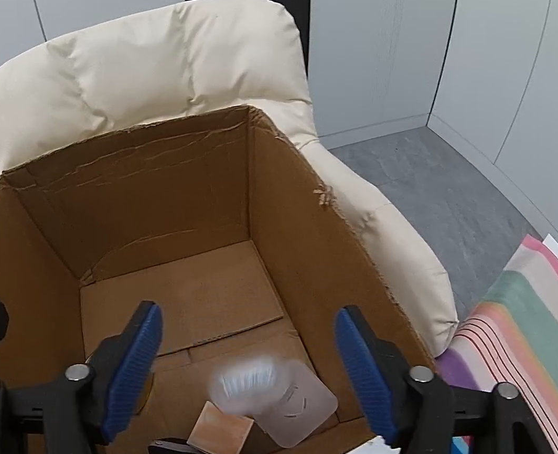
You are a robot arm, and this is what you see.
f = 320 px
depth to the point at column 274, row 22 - 16.2 in
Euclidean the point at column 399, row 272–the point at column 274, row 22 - 15.1 in
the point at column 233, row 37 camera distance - 16.1 in
